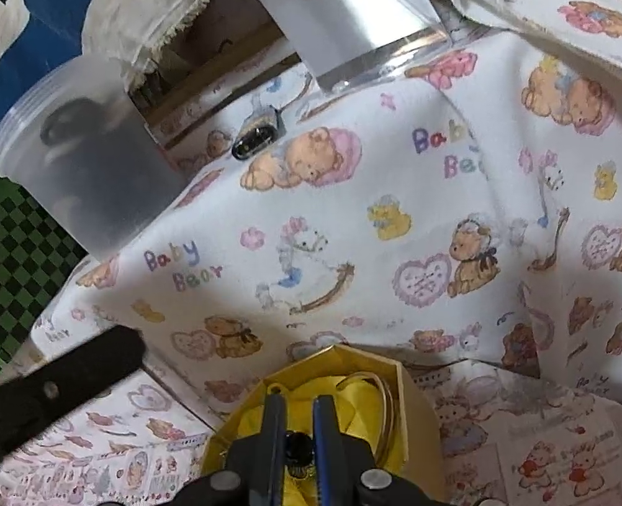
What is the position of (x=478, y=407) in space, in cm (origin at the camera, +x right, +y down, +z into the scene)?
(8.5, 7.4, 16.6)

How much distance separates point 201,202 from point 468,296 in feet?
0.43

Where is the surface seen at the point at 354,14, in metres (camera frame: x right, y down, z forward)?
(0.021, -0.114, 0.154)

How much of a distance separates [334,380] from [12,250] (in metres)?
0.26

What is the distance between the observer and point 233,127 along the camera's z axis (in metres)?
0.24

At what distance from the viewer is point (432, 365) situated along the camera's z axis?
0.19m

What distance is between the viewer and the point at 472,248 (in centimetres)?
16.0

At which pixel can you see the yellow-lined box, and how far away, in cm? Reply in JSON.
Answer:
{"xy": [416, 417], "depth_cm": 13.6}

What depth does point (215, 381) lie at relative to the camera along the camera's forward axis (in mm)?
220

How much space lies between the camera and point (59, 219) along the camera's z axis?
0.618 ft

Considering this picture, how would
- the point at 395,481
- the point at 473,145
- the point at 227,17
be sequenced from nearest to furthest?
the point at 395,481 < the point at 473,145 < the point at 227,17

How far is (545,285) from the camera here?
13.4cm

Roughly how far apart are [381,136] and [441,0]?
83 millimetres

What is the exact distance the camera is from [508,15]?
108 millimetres

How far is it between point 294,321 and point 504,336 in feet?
0.38

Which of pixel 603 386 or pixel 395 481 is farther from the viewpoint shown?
pixel 603 386

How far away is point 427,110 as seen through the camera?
127mm

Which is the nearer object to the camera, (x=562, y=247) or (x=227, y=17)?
(x=562, y=247)
